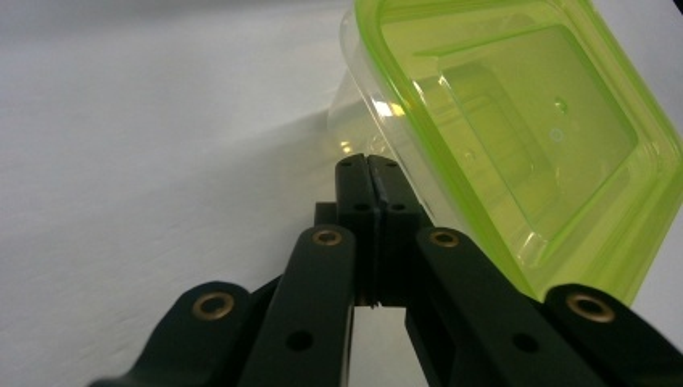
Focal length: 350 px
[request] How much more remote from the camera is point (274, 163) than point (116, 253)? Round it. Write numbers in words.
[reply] One inch
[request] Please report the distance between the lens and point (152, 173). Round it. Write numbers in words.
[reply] Four inches
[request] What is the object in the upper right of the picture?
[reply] It is a clear plastic container with a see-through green lid.
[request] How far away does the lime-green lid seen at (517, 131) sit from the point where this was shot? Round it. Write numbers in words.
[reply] Seven inches
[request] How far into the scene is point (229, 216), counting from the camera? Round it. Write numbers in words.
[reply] Four inches
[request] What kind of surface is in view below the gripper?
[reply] A plain, whitish surface.
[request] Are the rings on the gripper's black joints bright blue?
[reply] No, they're brass-coloured.
